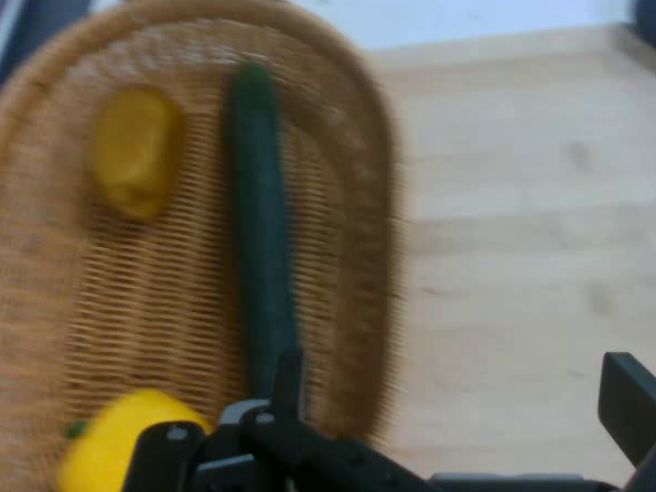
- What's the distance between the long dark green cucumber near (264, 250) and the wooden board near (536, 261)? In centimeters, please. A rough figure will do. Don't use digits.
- seventeen centimetres
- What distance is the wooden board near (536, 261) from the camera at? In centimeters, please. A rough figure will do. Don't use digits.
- forty-two centimetres
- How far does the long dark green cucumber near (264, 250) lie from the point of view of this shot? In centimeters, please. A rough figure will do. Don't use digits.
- forty centimetres
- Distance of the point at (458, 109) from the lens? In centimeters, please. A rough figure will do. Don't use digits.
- forty-seven centimetres
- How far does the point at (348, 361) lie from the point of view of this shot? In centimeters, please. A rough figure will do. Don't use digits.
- forty centimetres
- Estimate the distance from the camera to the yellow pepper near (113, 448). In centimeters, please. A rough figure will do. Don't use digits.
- thirty-five centimetres
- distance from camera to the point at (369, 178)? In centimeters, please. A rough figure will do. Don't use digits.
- forty-two centimetres
